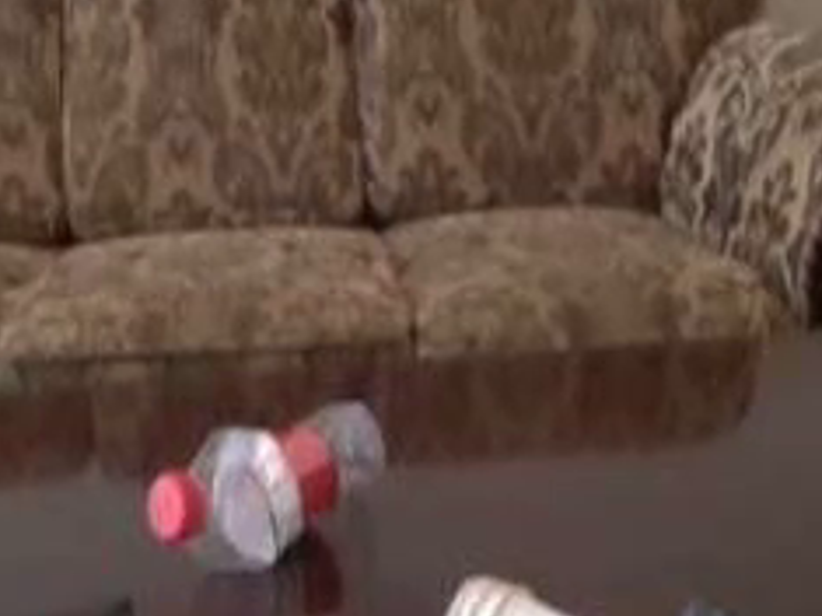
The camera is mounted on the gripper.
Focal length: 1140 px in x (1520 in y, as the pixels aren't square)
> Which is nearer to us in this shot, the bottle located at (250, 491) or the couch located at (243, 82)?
The bottle, it seems.
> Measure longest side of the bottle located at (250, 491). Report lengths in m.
0.14 m or so.
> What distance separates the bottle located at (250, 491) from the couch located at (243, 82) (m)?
Somewhere around 1.35 m.
